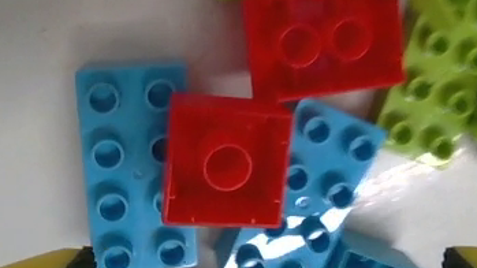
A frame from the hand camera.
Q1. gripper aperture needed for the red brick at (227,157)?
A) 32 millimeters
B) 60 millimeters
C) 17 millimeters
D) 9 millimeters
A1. A)

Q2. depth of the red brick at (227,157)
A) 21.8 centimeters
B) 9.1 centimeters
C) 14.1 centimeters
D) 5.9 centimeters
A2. C)

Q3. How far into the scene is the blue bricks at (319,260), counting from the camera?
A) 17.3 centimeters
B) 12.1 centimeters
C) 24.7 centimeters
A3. A)

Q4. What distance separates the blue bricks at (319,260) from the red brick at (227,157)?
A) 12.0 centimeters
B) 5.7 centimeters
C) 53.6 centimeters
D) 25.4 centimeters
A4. B)

